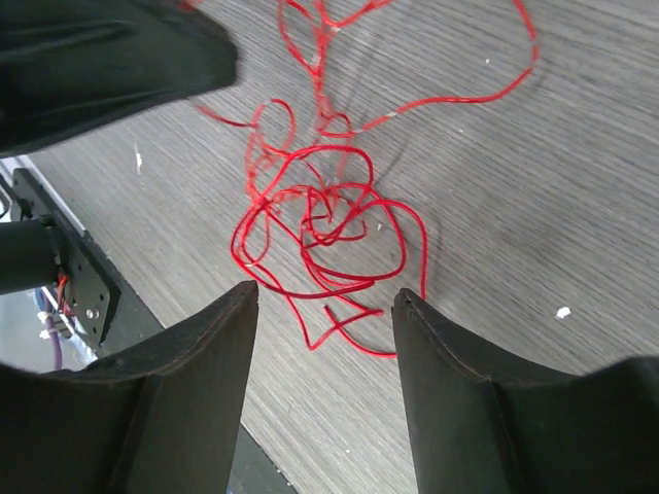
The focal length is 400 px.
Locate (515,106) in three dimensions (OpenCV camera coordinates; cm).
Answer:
(6.6, -5.0, 14.3)

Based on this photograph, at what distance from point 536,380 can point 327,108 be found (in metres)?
0.155

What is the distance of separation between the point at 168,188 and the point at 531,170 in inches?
8.79

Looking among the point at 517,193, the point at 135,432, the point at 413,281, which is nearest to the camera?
the point at 135,432

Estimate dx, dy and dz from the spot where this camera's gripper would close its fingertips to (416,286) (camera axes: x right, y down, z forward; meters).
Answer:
(0.040, 0.000, 0.028)

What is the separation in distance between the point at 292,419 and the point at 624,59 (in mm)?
227

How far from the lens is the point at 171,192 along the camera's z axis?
0.890ft

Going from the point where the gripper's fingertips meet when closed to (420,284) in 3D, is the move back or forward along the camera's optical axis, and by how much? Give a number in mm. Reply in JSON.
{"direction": "forward", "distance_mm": 27}

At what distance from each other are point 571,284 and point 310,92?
0.458ft

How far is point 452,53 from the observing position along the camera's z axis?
6.02 inches

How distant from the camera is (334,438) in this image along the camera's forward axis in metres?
0.220

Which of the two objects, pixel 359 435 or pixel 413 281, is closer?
pixel 413 281

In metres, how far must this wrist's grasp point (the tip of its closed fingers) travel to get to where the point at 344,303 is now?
0.054

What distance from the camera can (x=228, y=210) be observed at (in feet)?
0.790

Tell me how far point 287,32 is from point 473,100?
100mm

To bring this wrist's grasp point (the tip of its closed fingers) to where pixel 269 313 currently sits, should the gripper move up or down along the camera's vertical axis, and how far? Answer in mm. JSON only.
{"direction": "down", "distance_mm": 21}

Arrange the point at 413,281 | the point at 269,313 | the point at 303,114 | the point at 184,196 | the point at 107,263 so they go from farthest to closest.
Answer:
the point at 107,263, the point at 184,196, the point at 269,313, the point at 303,114, the point at 413,281

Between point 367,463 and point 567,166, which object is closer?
point 567,166

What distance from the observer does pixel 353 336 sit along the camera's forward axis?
202 millimetres

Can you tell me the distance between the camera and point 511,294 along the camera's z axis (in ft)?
0.507

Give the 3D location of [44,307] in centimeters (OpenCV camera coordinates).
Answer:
(-29.9, 6.3, 41.7)

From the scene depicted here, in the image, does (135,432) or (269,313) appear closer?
(135,432)

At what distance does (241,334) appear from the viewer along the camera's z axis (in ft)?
0.407

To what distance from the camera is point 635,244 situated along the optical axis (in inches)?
5.09

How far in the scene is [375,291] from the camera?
0.190 m

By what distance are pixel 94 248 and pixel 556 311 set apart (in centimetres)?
35.2

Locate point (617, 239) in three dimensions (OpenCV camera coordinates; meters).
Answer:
(0.095, -0.002, 0.132)
